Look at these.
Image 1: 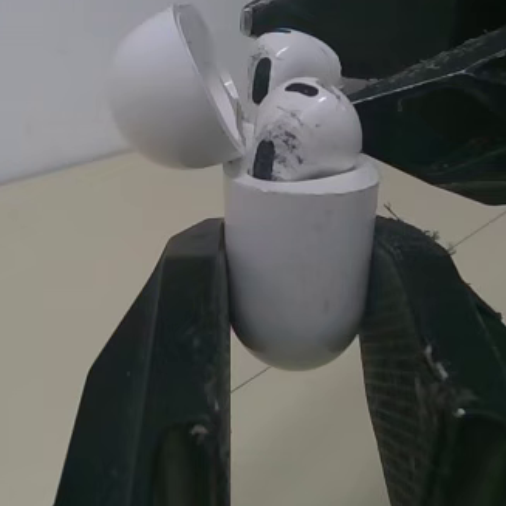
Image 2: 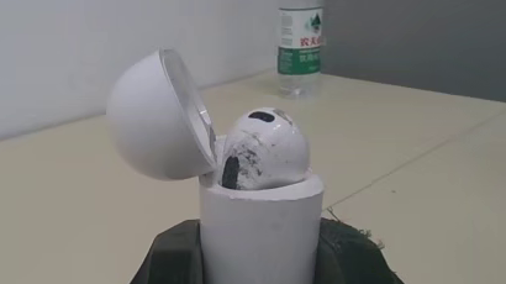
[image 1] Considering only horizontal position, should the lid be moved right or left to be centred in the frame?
Right

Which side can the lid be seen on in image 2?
Left

